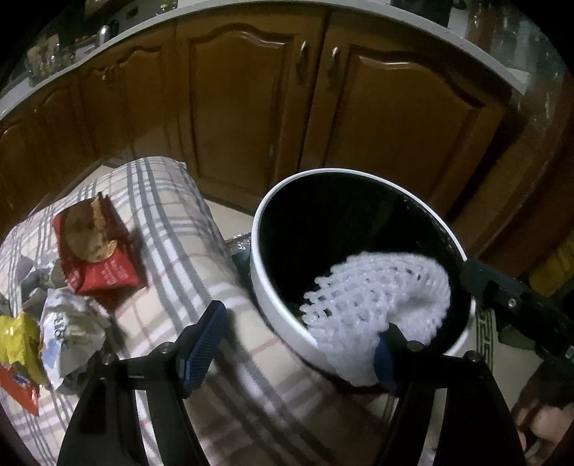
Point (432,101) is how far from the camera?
Point (432,101) is at a depth of 29.9 cm.

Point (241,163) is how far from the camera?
Point (241,163) is at a depth of 63.0 cm.

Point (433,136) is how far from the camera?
Point (433,136) is at a depth of 34.4 cm.

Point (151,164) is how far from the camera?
Point (151,164) is at a depth of 21.9 cm.

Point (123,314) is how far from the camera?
Point (123,314) is at a depth of 11.0 cm.

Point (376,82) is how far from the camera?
Point (376,82) is at a depth of 33.0 cm.

